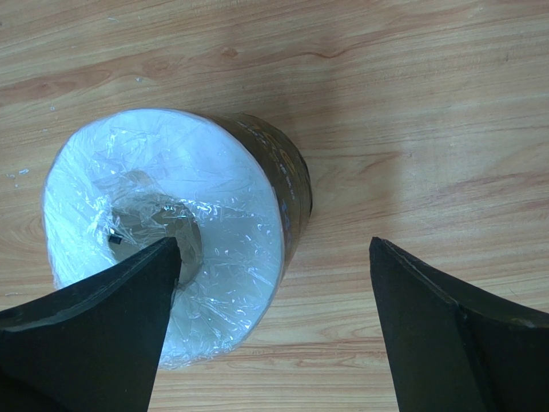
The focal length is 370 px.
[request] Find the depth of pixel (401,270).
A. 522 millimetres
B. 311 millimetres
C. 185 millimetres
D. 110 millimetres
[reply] D. 110 millimetres
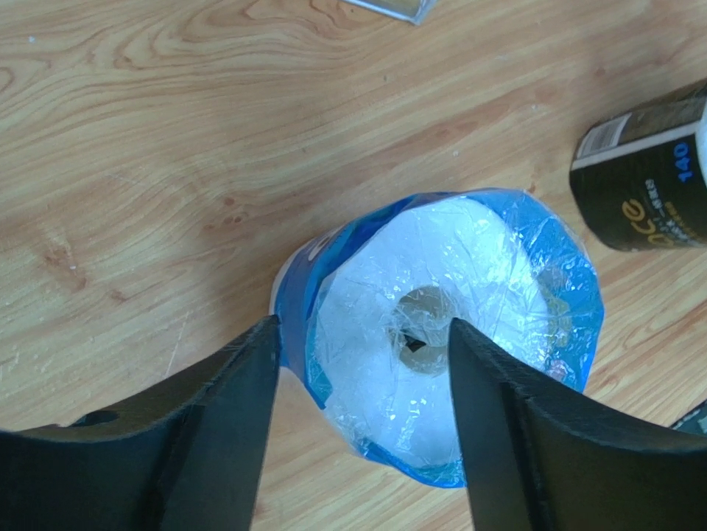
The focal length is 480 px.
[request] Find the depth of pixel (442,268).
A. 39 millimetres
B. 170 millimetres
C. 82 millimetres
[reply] B. 170 millimetres
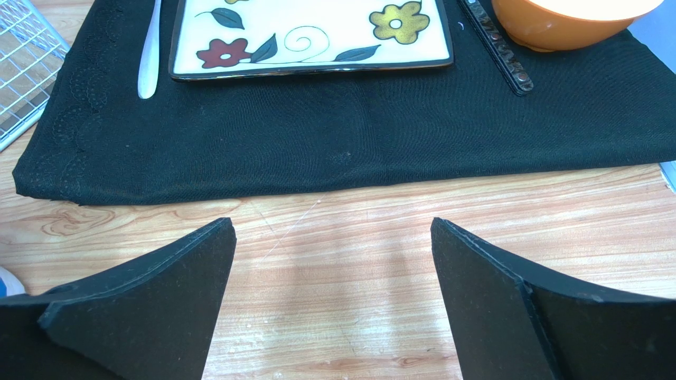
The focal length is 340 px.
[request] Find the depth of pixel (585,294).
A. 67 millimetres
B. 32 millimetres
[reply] A. 67 millimetres
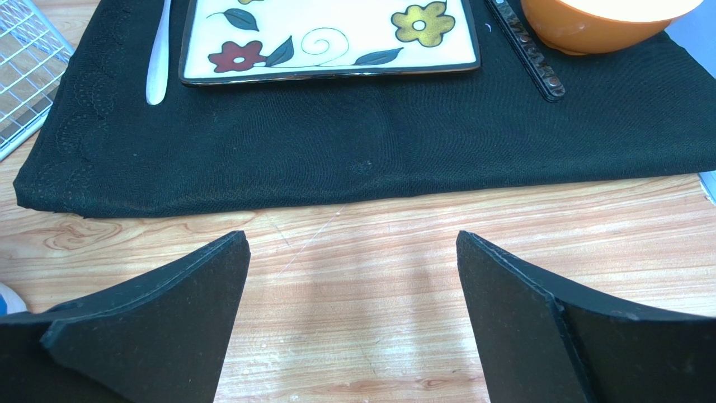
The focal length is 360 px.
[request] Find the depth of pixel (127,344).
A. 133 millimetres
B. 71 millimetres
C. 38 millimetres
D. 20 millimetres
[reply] B. 71 millimetres
